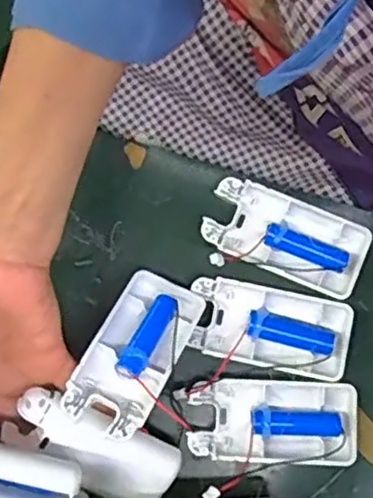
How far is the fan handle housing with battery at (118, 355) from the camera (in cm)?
34.7
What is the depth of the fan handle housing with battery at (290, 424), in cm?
36.6
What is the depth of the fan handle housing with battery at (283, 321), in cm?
37.2
